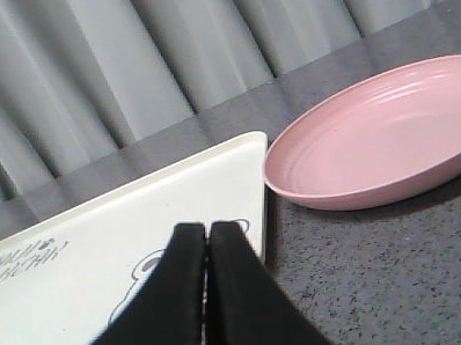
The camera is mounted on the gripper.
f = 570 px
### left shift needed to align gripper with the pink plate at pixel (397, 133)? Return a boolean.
False

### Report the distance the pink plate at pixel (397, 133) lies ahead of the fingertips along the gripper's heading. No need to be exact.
0.31m

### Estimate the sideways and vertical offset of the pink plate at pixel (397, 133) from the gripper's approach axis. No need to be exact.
Right by 0.15m; down by 0.10m

